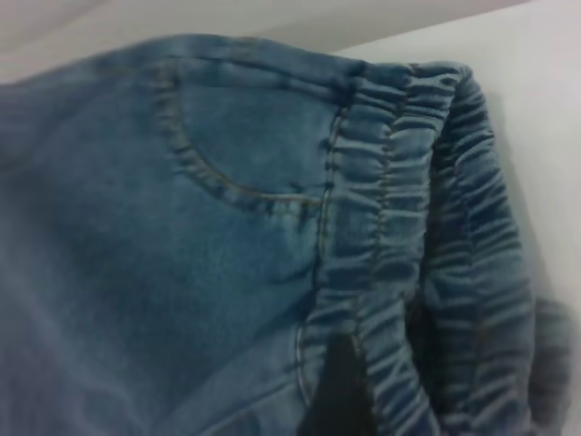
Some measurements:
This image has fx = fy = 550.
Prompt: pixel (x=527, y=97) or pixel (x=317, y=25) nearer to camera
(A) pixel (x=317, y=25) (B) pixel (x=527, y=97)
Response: B

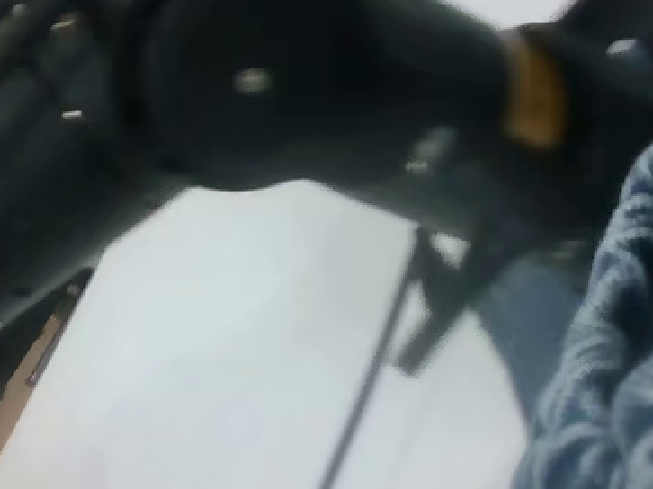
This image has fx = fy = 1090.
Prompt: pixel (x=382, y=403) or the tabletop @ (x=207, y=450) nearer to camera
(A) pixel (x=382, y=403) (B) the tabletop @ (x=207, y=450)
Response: A

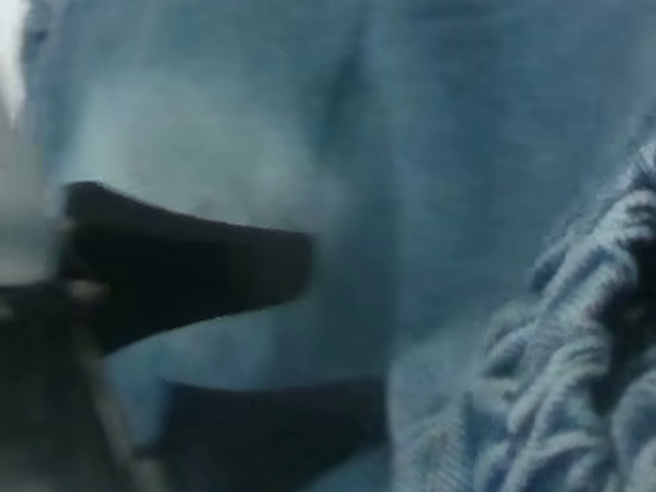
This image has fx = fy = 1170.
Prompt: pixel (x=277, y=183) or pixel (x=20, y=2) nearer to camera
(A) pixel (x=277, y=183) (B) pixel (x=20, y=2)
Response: A

